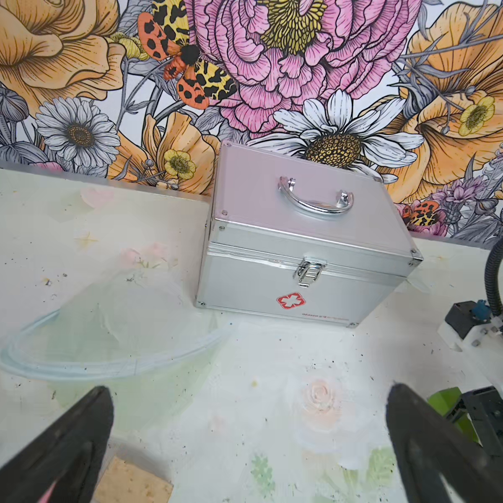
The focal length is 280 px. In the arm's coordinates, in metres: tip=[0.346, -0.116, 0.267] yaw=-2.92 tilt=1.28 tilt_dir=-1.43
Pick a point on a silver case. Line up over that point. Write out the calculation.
Silver case: at (263, 234)
Going straight down, the gripper lands at: (180, 502)
Error right in the picture ≈ 0.040 m
Error up in the picture ≈ 0.189 m
Picture right, in the arm's axes = (cos(yaw), sin(yaw)) = (cos(-2.92), sin(-2.92)) = (-0.976, -0.220)
Picture up, in the arm's axes = (-sin(yaw), cos(yaw)) = (0.220, -0.976)
Move = error right × picture right + error up × picture up = 0.040 × (-0.976, -0.220) + 0.189 × (0.220, -0.976) = (0.003, -0.193) m
Target = tip + move = (0.346, -0.116) + (0.003, -0.193) = (0.349, -0.309) m
Distance to move = √(0.003² + (-0.193)²) = 0.193 m
Lined up already (within 0.02 m)? 0.193 ≥ 0.02, so no
